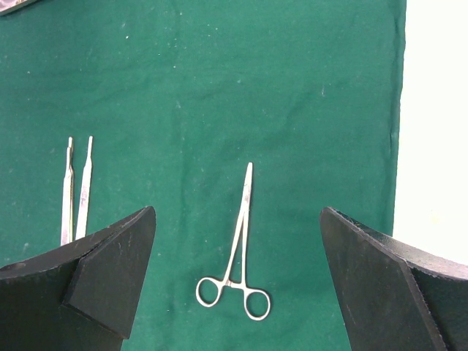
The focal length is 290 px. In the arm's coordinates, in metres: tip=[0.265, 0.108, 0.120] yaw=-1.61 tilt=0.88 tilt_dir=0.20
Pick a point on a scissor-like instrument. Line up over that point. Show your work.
Scissor-like instrument: pixel (243, 219)
Where the gripper would land: (271, 197)
Error right in the picture ~ -0.025 m
Error up in the picture ~ -0.020 m
Picture right, in the arm's axes = (cos(yaw), sin(yaw)) = (cos(-1.61), sin(-1.61)) = (-0.039, -0.999)
Picture up, in the arm's axes = (-sin(yaw), cos(yaw)) = (0.999, -0.039)
Move = error right * picture right + error up * picture up = -0.025 * (-0.039, -0.999) + (-0.020) * (0.999, -0.039) = (-0.019, 0.026) m
Target = tip + move = (0.265, 0.108) + (-0.019, 0.026) = (0.246, 0.134) m
Distance to move = sqrt((-0.019)**2 + 0.026**2) = 0.032 m
Lined up before the move (within 0.02 m)? 0.032 >= 0.02, so no
